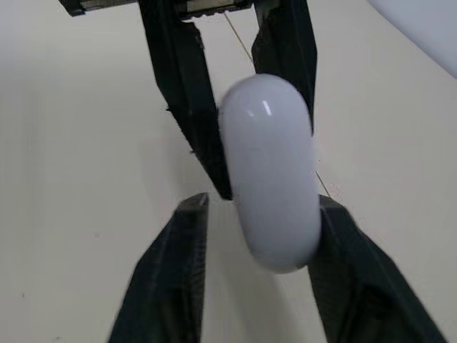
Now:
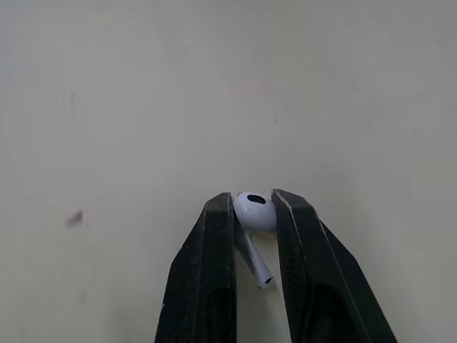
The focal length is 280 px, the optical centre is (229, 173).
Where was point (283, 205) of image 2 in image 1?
on the gripper
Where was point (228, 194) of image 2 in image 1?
moved
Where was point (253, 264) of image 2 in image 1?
moved
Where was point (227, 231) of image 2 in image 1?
on the gripper
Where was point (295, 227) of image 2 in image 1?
on the gripper
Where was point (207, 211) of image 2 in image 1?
on the gripper
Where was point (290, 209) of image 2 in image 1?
on the gripper
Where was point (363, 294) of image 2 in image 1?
on the gripper
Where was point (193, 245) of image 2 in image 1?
on the gripper
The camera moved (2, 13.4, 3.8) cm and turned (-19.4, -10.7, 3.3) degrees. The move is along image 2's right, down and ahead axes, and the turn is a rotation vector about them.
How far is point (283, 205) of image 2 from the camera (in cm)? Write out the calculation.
Same point in image 1: it moves with the camera, so can't triangulate
Depth ≈ 8.3 cm
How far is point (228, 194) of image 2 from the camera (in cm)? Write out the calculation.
Same point in image 1: it moved, so can't triangulate
Depth ≈ 8.9 cm
